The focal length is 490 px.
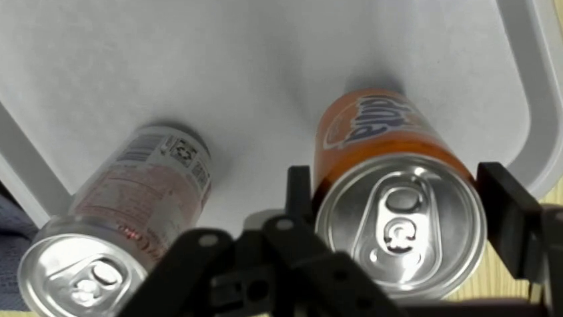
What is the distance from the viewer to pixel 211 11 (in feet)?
0.816

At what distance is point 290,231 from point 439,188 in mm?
56

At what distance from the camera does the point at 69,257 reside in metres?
0.194

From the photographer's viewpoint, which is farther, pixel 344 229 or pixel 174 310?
pixel 344 229

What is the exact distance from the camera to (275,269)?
0.114m

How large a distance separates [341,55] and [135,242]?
0.137 m

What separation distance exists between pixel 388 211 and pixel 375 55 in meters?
0.123

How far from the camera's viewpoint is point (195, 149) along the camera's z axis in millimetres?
267

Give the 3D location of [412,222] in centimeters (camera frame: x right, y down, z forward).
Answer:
(4.1, 2.0, 15.2)

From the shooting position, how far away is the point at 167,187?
0.749ft

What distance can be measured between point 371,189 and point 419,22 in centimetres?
12.8

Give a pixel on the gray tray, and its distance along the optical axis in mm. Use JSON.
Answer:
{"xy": [141, 19], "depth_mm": 254}

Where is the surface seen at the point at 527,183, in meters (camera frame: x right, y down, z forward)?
(0.136, 0.014, 0.263)

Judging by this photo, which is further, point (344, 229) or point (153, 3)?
point (153, 3)

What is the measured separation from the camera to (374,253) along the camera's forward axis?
15.6cm

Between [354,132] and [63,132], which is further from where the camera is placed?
[63,132]

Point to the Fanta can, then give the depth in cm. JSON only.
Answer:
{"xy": [397, 199], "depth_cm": 15.1}

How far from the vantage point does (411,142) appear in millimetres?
155

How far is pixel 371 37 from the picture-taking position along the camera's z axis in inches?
9.75
